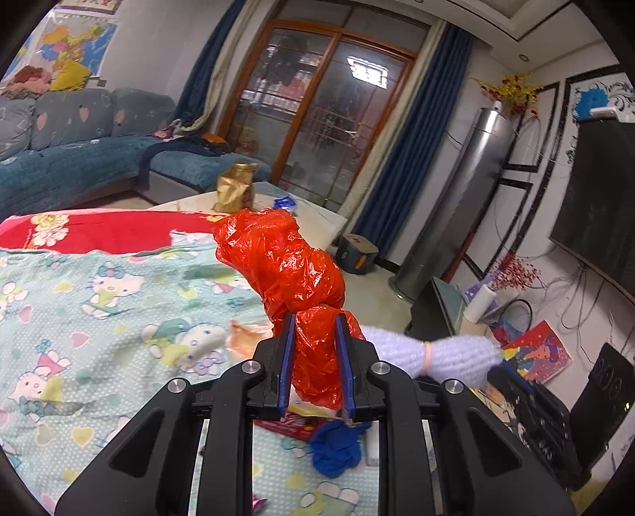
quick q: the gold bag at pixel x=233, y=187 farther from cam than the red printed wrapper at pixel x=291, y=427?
Yes
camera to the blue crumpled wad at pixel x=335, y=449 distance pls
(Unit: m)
0.204 m
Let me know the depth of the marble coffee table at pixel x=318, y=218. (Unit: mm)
1490 mm
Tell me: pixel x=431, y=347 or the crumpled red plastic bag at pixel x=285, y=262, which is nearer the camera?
The crumpled red plastic bag at pixel x=285, y=262
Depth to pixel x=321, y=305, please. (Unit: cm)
13.1 cm
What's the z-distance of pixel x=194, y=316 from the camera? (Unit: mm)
308 mm
